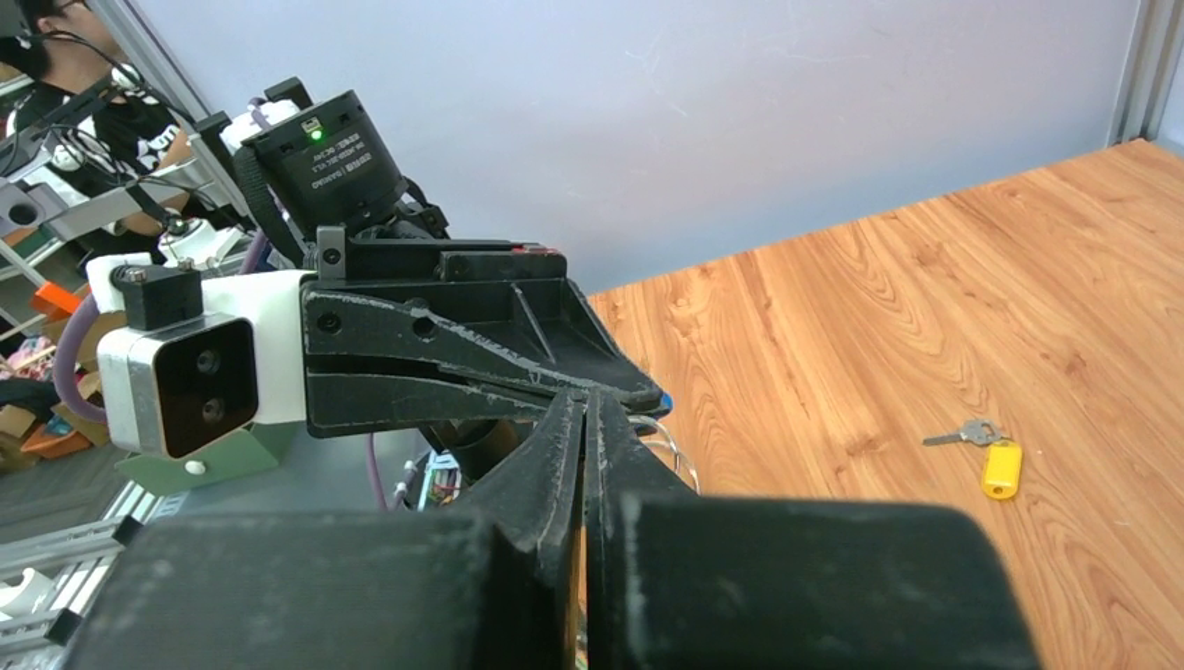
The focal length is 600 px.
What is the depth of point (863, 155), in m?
0.721
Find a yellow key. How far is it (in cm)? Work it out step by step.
Pixel: (1004, 457)
Endpoints: (997, 499), (1006, 439)
Apparent span = √((1006 - 997)² + (499 - 439)²) = 61 px
True span ≈ 4.6 cm
Distance = focal length · true span / apparent span = 600 · 4.6 / 61 = 45.2 cm
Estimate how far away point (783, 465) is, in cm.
50.1
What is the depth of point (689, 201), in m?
0.758
